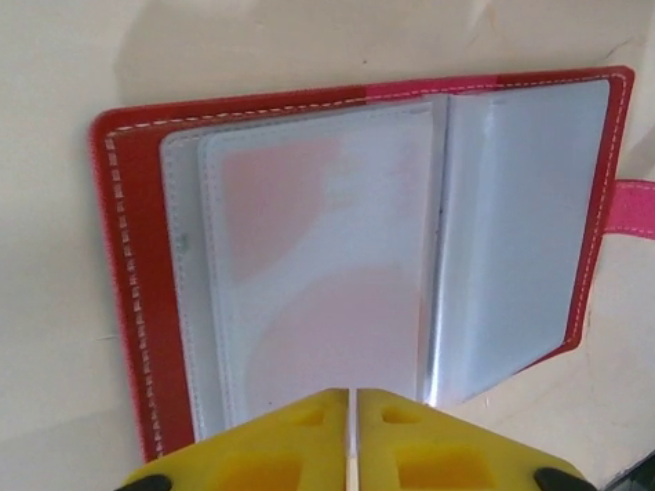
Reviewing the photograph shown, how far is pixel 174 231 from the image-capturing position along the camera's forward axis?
10.4 cm

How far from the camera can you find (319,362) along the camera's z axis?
5.30 inches

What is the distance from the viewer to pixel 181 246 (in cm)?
10.5

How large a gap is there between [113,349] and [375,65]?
0.274 ft

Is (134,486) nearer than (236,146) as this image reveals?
Yes

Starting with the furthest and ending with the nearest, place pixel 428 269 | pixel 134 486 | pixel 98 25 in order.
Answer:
pixel 428 269 → pixel 98 25 → pixel 134 486

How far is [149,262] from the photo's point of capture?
4.09 inches

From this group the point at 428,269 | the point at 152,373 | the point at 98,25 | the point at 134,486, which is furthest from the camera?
the point at 428,269

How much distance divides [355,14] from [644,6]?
11.2 centimetres

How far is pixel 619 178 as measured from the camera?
0.633 ft

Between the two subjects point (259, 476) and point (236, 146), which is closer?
point (259, 476)

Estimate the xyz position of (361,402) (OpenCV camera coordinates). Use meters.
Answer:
(0.005, 0.024, 0.085)

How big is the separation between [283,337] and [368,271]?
2.6 centimetres

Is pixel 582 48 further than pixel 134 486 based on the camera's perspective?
Yes

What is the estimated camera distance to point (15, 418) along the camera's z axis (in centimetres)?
10.9

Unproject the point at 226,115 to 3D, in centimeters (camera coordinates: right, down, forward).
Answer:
(-1.9, -2.5, 10.4)

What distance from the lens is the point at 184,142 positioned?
3.88 inches

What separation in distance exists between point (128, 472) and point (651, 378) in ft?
0.861

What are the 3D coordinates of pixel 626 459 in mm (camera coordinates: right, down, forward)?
(167, 120, 302)

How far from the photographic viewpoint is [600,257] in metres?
0.205

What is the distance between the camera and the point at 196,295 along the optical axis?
11.1 centimetres

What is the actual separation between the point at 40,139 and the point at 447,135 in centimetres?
8.9

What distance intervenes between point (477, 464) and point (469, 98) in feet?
0.299
